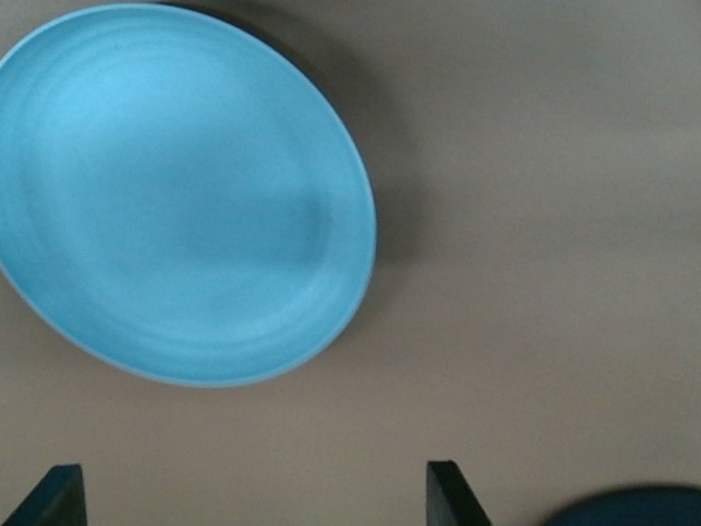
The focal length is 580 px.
relative position of the light blue plate seen at (170, 189) wrt fingertips in gripper coords
Round it. Use a full sentence.
I can touch the light blue plate seen at (170, 189) with my fingertips by moving 0.05 m to the left, 0.08 m up and 0.14 m forward.
